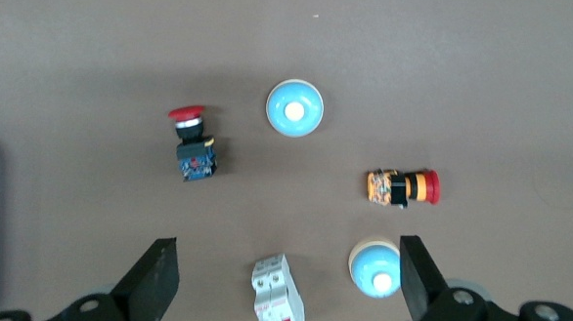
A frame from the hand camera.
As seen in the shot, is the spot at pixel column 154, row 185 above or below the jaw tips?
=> above
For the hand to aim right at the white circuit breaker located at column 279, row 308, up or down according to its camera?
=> down
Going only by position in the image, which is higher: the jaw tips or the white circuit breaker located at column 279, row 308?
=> the jaw tips
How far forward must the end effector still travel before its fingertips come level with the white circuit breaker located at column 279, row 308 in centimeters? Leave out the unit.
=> 20.7
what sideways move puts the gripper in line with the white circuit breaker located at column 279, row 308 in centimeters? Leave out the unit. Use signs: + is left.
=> +2.2
